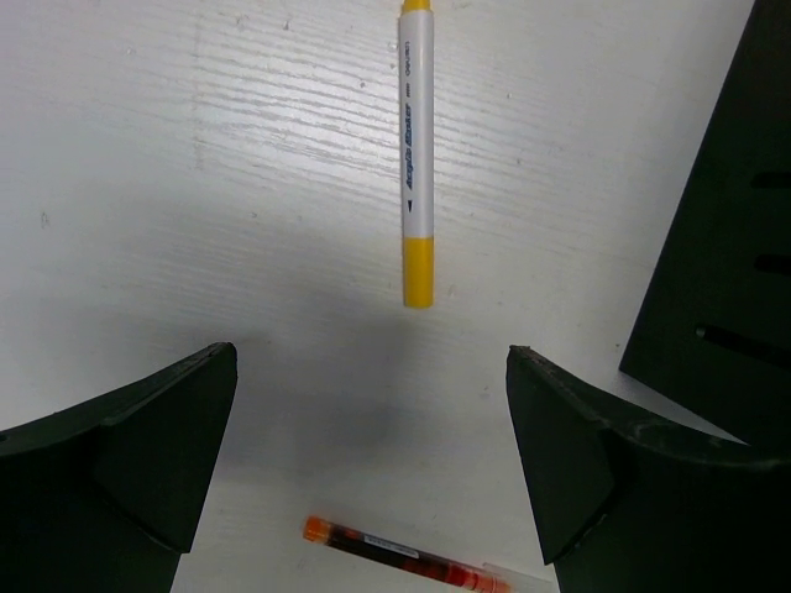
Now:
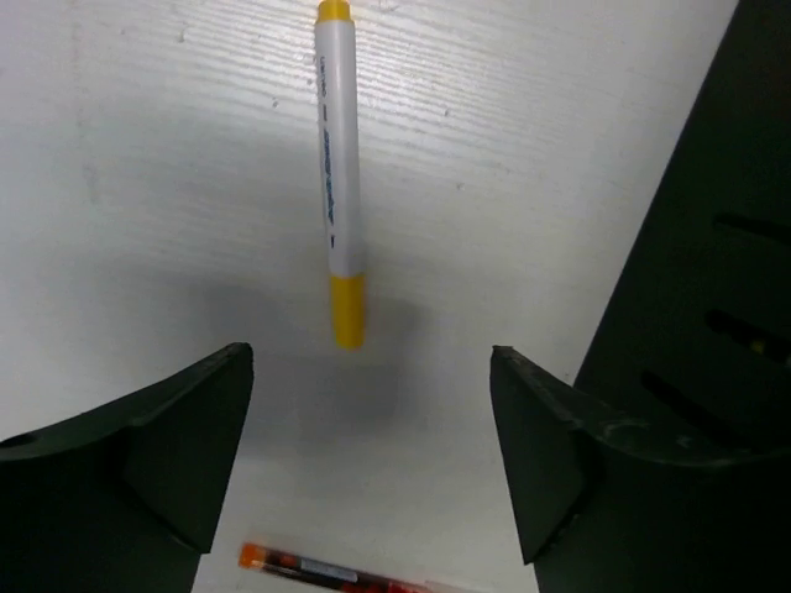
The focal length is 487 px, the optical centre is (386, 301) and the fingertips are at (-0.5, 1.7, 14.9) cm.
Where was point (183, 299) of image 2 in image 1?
[270, 258]
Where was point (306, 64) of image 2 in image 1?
[390, 51]
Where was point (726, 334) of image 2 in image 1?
[777, 273]
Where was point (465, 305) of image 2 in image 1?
[523, 270]
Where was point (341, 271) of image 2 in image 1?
[416, 232]
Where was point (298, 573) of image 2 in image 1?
[362, 548]
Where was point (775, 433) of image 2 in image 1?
out of view
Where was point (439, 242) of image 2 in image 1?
[501, 211]
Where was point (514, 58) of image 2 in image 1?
[565, 49]
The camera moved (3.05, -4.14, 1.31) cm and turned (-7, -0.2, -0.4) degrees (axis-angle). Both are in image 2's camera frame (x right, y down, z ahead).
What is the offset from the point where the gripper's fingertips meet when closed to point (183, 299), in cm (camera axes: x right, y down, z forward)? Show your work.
Match in image 1: (270, 258)
Lens distortion: small
Corrected for the turn = (270, 258) rotated by (7, 0.2, 0.4) degrees = (270, 196)
Shift in y = 196 − 299 = -103 px
Pixels from centre = 196 − 301 = -105 px
Depth = (focal length × move down − pixels from centre × move ahead) / shift = (487 × (-4.14) − (-105) × 1.31) / (-103) = (-2016.18 − (-137.55)) / (-103) = -1878.63 / (-103) = 18.2 cm
Right of the camera = (x − centre x) × depth / focal length = (183 − 386) × 18.2 / 487 = -7.6 cm
Down from the camera = (y − centre y) × depth / focal length = (299 − 301) × 18.2 / 487 = -0.1 cm
Offset = (right, down, depth) − fingertips = (-7.6, -0.1, 18.2) − (-0.5, 1.7, 14.9) = (-7.1, -1.8, 3.3) cm
If I closed now, would that point be between the fingertips? no
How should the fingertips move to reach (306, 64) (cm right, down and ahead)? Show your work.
Match in image 1: (390, 51)
Lens distortion: small
Corrected for the turn = (390, 51) rotated by (7, 0.2, 0.4) degrees = (394, -30)
Shift in y = -30 − 64 = -94 px
Pixels from centre = -30 − 301 = -331 px
Depth = (focal length × move down − pixels from centre × move ahead) / shift = (487 × (-4.14) − (-331) × 1.31) / (-94) = (-2016.18 − (-433.61)) / (-94) = -1582.57 / (-94) = 16.8 cm
Right of the camera = (x − centre x) × depth / focal length = (306 − 386) × 16.8 / 487 = -2.8 cm
Down from the camera = (y − centre y) × depth / focal length = (64 − 301) × 16.8 / 487 = -8.2 cm
Offset = (right, down, depth) − fingertips = (-2.8, -8.2, 16.8) − (-0.5, 1.7, 14.9) = (-2.3, -9.9, 1.9) cm
If I closed now, would that point be between the fingertips? no
